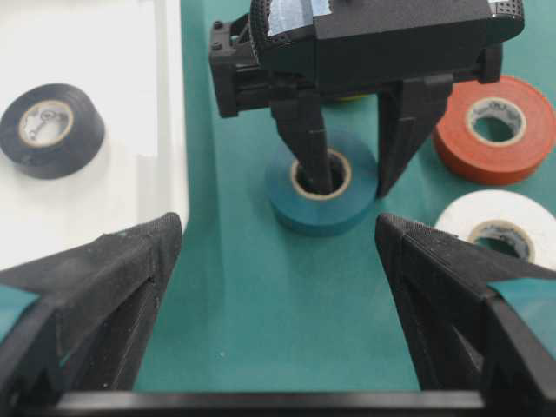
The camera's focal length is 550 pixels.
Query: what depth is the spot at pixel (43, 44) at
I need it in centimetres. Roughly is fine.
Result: 43cm
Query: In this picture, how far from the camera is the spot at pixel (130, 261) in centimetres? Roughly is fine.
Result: 12cm
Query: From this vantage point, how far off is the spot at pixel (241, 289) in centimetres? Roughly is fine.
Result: 33cm
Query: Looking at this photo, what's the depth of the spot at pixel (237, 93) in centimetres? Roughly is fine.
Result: 28cm
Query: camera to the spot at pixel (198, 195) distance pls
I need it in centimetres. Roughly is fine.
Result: 36cm
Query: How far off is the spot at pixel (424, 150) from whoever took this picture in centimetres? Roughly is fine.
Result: 36cm
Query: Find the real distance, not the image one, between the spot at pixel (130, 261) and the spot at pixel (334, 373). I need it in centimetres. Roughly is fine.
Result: 21cm
